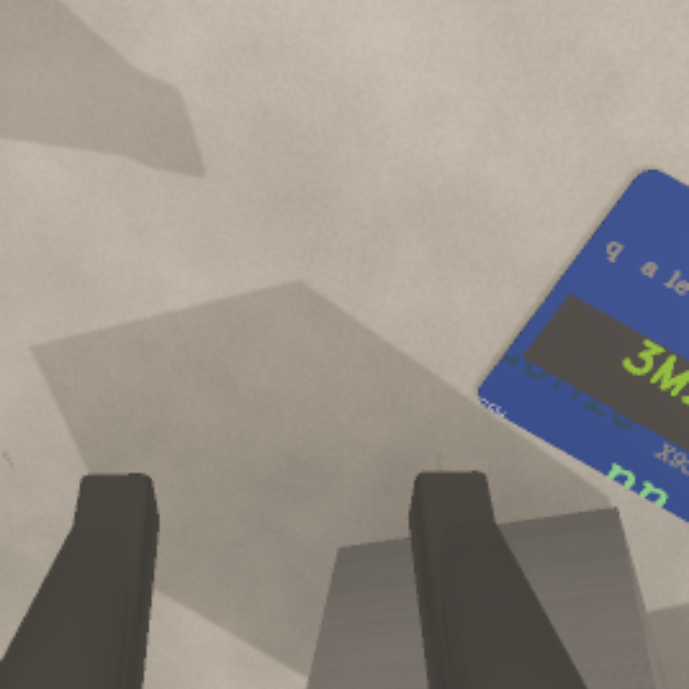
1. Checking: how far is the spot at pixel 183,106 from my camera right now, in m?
0.157 m
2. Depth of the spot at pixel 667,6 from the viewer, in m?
0.139 m
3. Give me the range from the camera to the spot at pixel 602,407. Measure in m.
0.172 m
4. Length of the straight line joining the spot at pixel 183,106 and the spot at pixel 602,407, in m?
0.095 m
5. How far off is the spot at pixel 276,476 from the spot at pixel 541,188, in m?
0.081 m
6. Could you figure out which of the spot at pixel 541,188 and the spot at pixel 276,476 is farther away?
The spot at pixel 276,476
